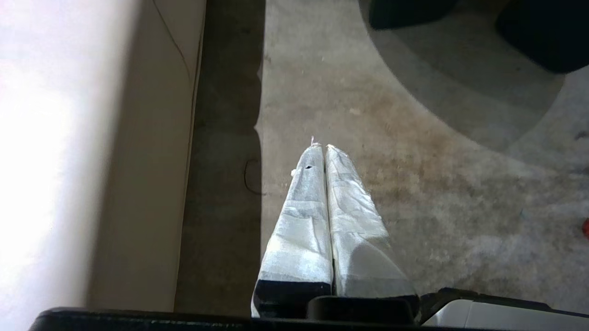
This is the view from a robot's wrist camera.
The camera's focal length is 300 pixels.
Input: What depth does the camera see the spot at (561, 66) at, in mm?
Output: Approximately 782 millimeters.
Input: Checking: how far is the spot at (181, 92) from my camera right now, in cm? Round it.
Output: 48 centimeters or so.
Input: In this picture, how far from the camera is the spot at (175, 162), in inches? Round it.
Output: Estimated at 18 inches.
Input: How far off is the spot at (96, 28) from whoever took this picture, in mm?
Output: The spot at (96, 28) sits about 299 millimeters away.
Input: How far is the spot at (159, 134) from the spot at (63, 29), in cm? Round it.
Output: ~14 centimeters
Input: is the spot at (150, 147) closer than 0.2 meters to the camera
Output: No
